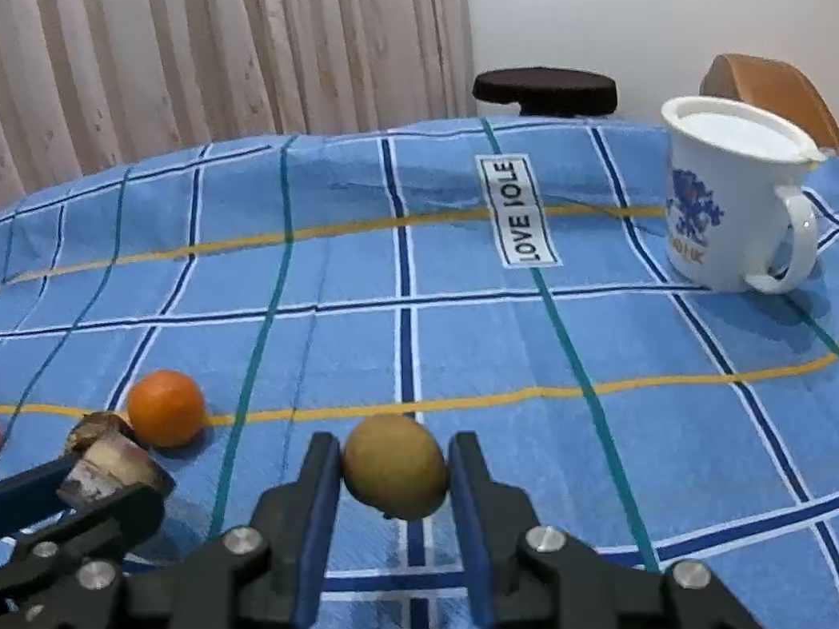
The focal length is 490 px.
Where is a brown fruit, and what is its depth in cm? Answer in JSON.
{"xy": [393, 461], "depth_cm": 11.0}
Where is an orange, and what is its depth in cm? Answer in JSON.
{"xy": [165, 404], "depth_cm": 18.6}
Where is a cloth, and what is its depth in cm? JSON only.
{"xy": [765, 475], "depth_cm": 14.3}
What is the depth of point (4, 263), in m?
0.376
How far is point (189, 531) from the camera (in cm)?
16.3
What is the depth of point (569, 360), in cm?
21.2
